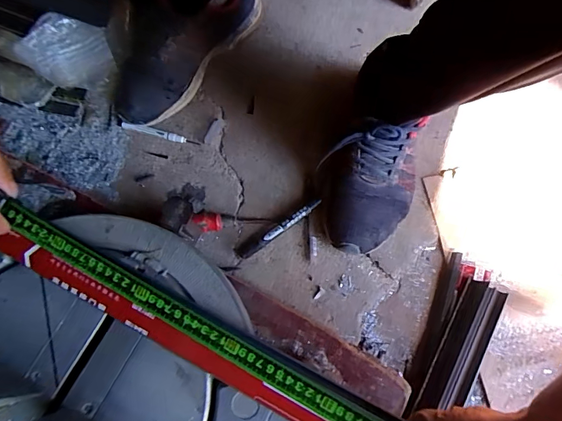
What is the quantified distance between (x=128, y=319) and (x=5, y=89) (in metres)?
0.44

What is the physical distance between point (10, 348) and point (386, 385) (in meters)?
0.40

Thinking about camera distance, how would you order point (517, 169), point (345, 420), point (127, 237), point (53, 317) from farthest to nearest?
point (517, 169) → point (127, 237) → point (53, 317) → point (345, 420)

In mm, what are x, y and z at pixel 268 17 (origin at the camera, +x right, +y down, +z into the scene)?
(-21, -319, 667)

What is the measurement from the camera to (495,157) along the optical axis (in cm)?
57.6

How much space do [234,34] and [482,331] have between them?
53.8 cm

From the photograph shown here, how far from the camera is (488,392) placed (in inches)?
18.15

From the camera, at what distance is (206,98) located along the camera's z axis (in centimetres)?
61.2

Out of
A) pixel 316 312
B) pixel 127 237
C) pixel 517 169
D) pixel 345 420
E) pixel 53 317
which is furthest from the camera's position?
pixel 517 169

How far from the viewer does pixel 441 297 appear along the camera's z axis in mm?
494

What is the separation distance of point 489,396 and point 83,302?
469 millimetres

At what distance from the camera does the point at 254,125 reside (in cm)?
59.7

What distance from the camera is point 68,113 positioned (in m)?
0.61

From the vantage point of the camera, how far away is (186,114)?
1.985ft

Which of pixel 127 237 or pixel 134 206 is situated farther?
pixel 134 206

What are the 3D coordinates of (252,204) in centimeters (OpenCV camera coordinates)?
(-4.0, -0.8, 55.2)

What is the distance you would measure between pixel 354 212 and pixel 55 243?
1.092 feet

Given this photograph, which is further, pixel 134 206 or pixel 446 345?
pixel 134 206

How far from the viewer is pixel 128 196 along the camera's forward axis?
554 mm

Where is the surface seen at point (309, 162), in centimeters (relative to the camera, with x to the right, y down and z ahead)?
(4.1, -6.9, 57.7)

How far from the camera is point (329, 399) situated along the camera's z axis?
0.34 metres

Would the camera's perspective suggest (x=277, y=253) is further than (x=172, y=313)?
Yes

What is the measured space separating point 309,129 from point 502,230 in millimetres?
303
